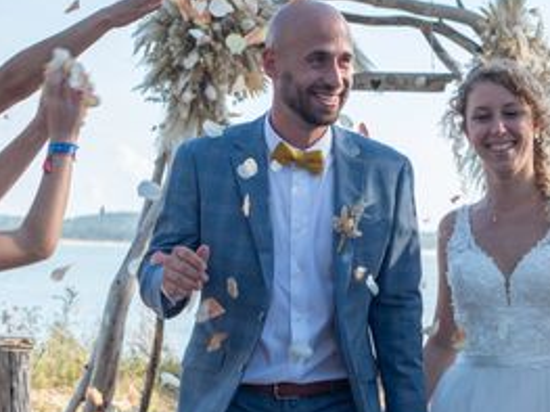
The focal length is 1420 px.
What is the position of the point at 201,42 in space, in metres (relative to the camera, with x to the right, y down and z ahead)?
(-0.46, -1.04, 9.23)

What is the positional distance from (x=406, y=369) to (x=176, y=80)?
5078 mm

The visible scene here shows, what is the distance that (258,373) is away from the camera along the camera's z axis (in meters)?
4.35

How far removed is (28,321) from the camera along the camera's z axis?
1644 centimetres

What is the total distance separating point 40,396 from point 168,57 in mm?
5126

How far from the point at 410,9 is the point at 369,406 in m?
6.13

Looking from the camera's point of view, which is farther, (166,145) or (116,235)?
(116,235)

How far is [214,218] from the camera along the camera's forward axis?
4470 millimetres

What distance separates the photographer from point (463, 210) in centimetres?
519

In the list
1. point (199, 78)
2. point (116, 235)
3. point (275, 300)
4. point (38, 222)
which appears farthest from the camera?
point (116, 235)

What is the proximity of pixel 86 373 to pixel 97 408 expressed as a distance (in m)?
0.38

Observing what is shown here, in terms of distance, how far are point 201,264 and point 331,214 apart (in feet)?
1.84

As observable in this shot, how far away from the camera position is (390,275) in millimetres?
4551

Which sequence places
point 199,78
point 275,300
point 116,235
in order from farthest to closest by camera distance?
point 116,235
point 199,78
point 275,300

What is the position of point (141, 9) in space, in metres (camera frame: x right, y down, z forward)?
(-0.39, -0.58, 4.32)

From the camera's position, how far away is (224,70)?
366 inches

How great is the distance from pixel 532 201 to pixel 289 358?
1.17 m

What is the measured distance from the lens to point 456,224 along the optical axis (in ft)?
16.8

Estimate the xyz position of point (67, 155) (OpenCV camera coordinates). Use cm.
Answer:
(-53, -13, 375)

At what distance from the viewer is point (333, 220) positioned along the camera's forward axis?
451 cm

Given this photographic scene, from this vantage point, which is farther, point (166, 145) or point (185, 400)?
point (166, 145)

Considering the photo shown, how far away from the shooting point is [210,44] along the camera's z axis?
923 centimetres
